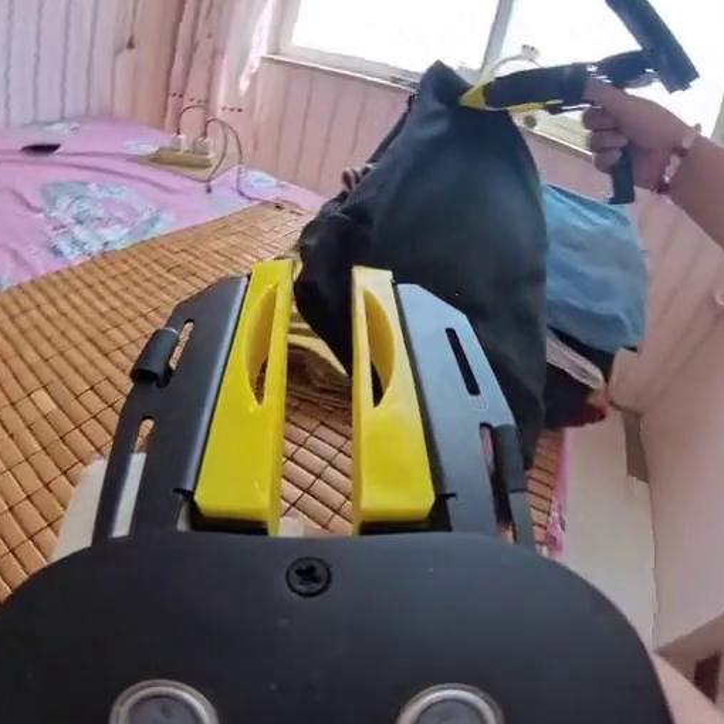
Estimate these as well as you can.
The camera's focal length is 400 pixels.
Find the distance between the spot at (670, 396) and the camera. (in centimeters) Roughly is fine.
about 140 cm
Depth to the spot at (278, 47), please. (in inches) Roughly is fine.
about 58 in
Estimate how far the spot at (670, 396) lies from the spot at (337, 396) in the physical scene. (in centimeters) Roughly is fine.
about 157 cm
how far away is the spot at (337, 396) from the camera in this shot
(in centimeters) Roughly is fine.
about 53 cm
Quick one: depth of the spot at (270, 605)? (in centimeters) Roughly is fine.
about 5 cm
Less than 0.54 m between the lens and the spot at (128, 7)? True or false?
false
